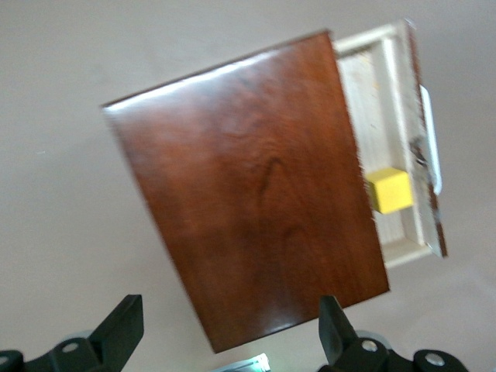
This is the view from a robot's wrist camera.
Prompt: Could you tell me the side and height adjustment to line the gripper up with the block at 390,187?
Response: right by 206 mm, up by 42 mm

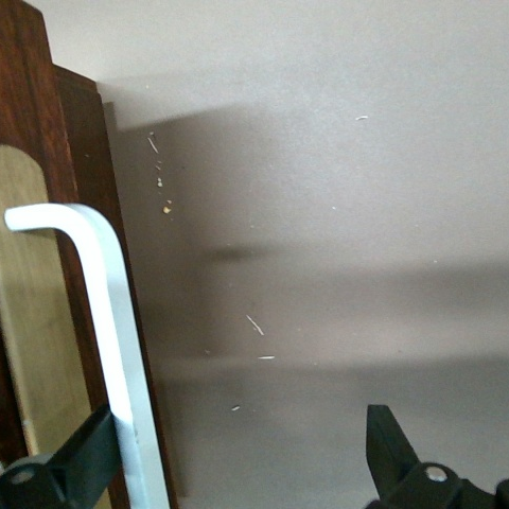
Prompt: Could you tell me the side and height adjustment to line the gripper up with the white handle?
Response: left by 47 mm, up by 73 mm

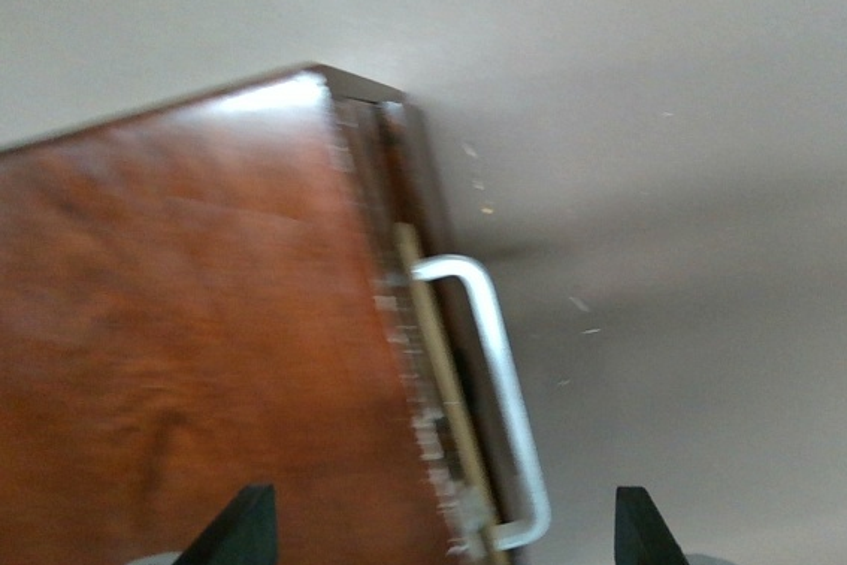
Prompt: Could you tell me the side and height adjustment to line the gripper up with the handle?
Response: right by 30 mm, down by 88 mm

